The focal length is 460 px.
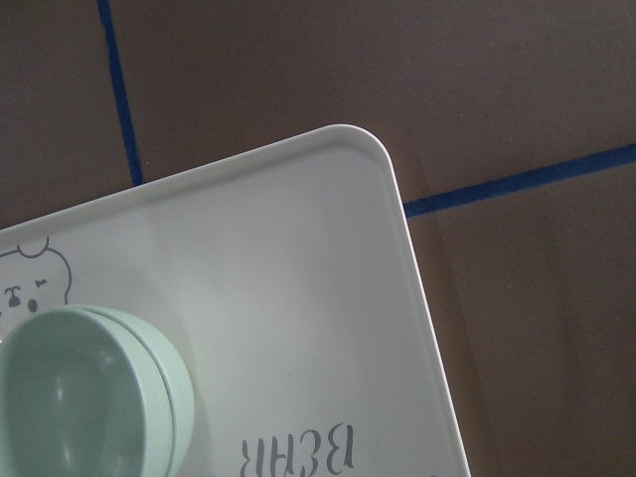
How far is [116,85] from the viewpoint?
1.124 ft

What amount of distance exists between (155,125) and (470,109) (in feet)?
0.712

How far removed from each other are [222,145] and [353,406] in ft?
0.635

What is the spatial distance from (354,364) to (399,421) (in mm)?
43

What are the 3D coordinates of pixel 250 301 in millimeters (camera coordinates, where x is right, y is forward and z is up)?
(-45, 306, -43)

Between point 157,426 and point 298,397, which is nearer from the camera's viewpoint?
point 157,426

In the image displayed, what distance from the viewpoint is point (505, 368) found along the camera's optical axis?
0.266 meters

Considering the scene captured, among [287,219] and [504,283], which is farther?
[287,219]

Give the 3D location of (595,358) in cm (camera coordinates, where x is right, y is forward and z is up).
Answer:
(15.4, 25.5, -6.7)

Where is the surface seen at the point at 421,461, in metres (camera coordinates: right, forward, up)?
(0.061, 0.273, -0.134)

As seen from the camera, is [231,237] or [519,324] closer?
[519,324]

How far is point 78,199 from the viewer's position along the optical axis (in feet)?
1.136

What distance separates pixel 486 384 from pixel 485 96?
6.70 inches

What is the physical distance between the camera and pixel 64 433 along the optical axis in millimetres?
302

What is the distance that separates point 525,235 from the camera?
0.875 feet

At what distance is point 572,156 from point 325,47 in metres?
0.167

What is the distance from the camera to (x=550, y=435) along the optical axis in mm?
258

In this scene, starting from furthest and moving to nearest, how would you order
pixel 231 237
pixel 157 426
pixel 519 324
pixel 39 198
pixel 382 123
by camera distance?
pixel 39 198 → pixel 231 237 → pixel 382 123 → pixel 519 324 → pixel 157 426

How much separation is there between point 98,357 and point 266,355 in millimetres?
112

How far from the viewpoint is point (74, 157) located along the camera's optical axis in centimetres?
34.9

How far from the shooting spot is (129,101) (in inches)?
13.36

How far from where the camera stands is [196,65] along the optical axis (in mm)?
326

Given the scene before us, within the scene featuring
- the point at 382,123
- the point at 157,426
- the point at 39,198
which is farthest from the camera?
the point at 39,198
